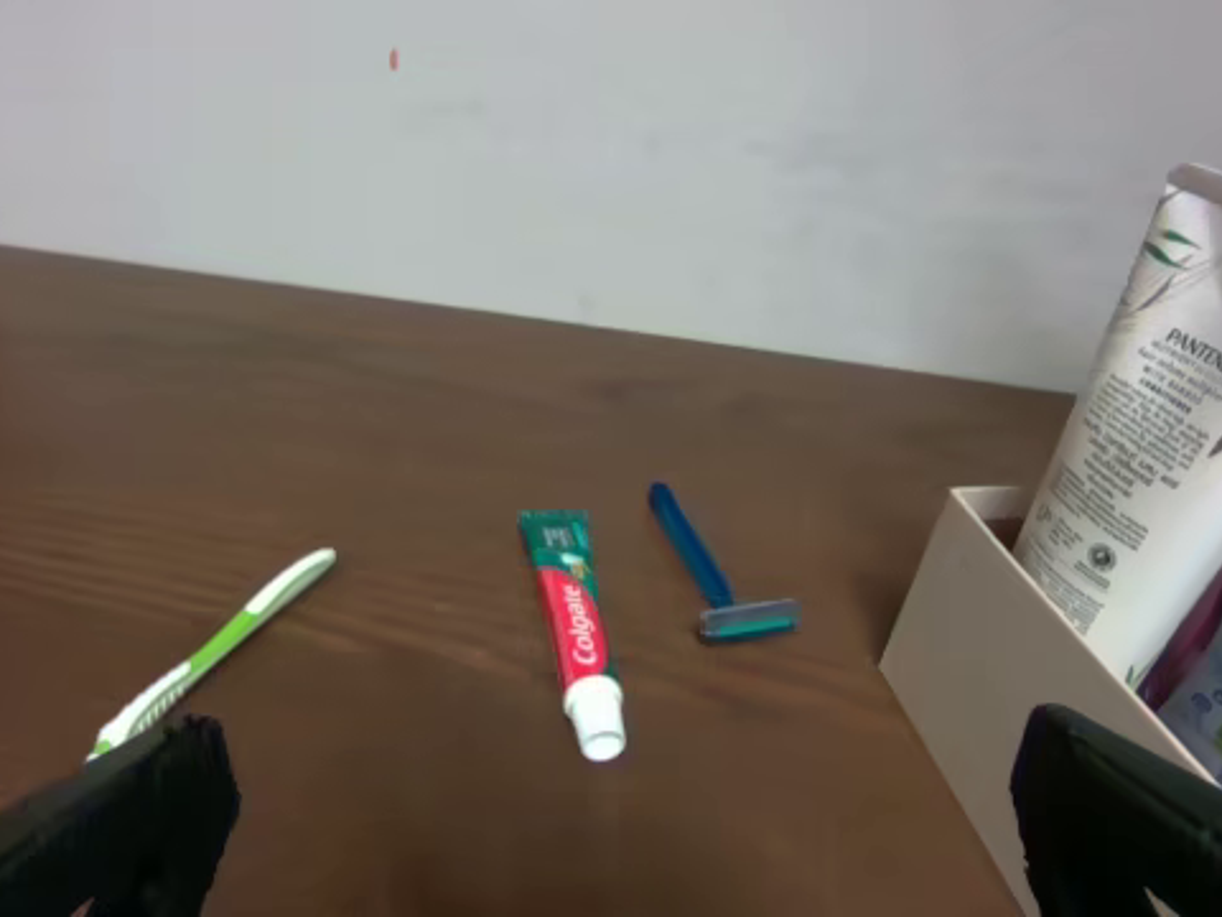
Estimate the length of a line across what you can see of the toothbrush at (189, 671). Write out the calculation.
True span ≈ 11.8 cm
Endpoints: (87, 760), (330, 550)
Apparent span = sqrt((330 - 87)^2 + (760 - 550)^2) = 321 px
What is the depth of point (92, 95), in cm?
56.9
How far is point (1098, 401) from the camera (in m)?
0.249
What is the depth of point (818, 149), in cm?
53.8
